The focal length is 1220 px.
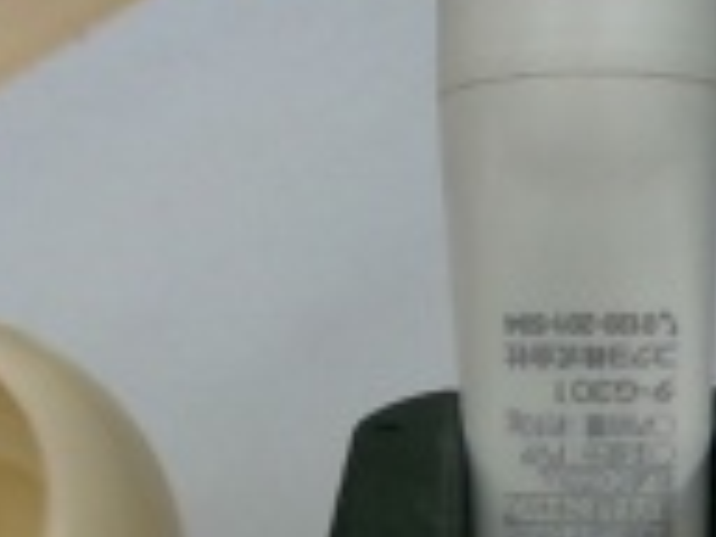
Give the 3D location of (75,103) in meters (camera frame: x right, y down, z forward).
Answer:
(-0.085, -0.049, 0.391)

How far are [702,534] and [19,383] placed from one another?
11.0cm

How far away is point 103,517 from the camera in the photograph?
0.155 meters

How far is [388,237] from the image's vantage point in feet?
1.104

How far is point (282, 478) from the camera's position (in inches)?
10.93

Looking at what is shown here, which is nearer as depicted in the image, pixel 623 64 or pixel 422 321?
pixel 623 64

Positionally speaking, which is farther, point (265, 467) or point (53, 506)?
point (265, 467)

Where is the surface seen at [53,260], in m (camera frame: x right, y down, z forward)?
(-0.081, -0.001, 0.338)

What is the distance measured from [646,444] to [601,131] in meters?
0.023

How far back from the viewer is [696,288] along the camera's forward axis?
86mm

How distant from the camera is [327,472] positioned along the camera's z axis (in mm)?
278

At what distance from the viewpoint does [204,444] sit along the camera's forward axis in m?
0.287

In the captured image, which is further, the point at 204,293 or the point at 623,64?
the point at 204,293

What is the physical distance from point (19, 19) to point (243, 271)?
188mm

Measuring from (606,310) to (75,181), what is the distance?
0.964 feet

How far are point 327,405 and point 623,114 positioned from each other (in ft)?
0.699

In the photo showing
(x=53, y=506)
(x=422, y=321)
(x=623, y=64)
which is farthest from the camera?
(x=422, y=321)

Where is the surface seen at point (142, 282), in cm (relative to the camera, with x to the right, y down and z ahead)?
(-5.6, 0.4, 32.9)

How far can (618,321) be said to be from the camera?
0.086m

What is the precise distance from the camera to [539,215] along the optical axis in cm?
8.7

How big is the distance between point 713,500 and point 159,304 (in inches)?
9.69

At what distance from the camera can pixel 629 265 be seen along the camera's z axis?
3.37 inches

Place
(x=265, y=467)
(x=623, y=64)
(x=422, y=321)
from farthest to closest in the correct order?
1. (x=422, y=321)
2. (x=265, y=467)
3. (x=623, y=64)
